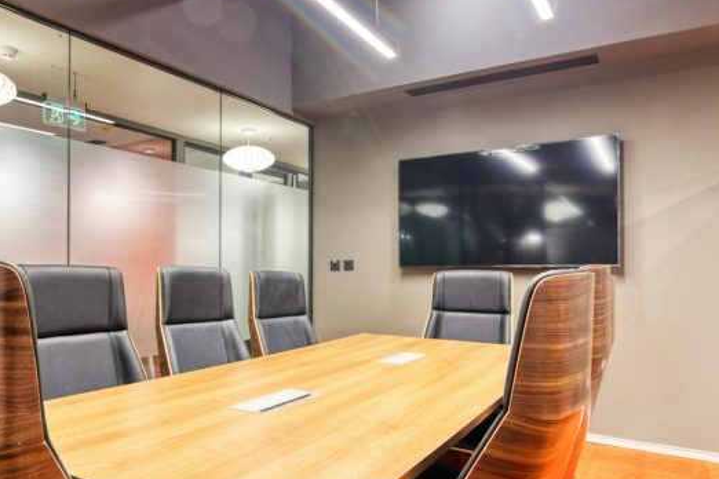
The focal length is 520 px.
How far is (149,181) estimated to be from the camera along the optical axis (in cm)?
350

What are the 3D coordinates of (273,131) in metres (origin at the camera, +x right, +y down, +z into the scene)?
(-0.84, -1.02, 4.97)

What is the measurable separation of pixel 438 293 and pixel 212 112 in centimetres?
229

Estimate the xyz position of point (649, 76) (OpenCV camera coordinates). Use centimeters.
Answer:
(204, -116, 427)

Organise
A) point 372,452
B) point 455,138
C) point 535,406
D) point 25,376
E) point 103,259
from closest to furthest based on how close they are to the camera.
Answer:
point 25,376
point 535,406
point 372,452
point 103,259
point 455,138

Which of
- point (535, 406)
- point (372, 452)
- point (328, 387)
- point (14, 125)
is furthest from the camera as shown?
point (14, 125)

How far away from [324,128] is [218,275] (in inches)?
121

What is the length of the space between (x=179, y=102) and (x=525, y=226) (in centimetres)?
291

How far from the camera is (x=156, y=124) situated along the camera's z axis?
3.61 meters

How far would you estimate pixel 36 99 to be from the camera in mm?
2756

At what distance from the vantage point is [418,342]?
3292 mm

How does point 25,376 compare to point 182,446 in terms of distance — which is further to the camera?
point 182,446

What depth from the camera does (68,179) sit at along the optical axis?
2.93 metres

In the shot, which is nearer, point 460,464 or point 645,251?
point 460,464

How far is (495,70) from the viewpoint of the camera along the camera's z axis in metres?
4.31

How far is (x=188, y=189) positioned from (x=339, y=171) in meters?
1.92

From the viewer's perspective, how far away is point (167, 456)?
3.51 ft

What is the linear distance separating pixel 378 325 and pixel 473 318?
156 centimetres

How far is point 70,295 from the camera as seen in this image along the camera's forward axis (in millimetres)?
1967

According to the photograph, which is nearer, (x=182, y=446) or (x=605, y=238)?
(x=182, y=446)

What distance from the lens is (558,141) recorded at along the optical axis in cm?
448

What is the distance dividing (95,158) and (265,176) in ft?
6.07

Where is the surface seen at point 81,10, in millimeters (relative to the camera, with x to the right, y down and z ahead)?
(-1692, -1396, 3028)
